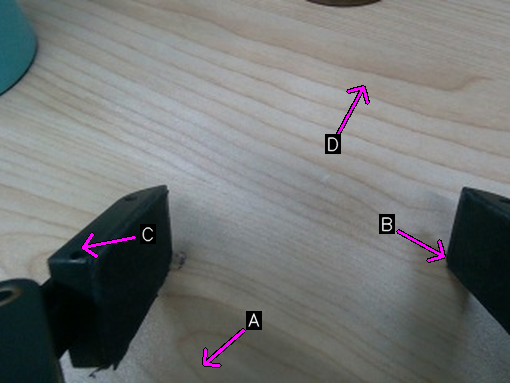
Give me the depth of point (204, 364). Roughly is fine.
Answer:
Seen from the camera, point (204, 364) lies at a depth of 9 centimeters.
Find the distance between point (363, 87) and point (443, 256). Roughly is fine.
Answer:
The straight-line distance between point (363, 87) and point (443, 256) is 7 centimeters.
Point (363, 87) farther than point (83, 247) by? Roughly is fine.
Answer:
With point (83, 247) set to zero depth, point (363, 87) sits at 7 centimeters.
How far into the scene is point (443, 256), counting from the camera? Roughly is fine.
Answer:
In camera coordinates, point (443, 256) has a depth of 10 centimeters.
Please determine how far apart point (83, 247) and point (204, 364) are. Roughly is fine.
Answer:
Going straight from point (83, 247) to point (204, 364) covers 5 centimeters.
